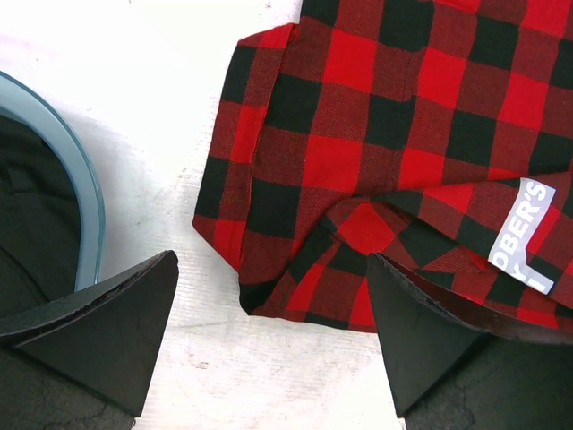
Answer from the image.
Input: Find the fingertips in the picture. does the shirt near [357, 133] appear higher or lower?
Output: Higher
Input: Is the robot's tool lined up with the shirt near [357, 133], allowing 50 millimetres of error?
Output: Nope
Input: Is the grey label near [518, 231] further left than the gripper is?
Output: Nope
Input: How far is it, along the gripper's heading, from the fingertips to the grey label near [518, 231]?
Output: 84 millimetres
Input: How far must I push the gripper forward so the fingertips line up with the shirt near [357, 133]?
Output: 134 millimetres
